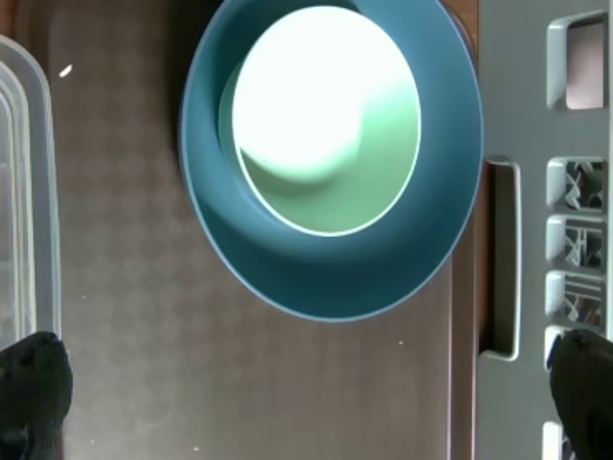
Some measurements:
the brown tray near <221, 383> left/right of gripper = left
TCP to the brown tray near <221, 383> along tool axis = 0.150 meters
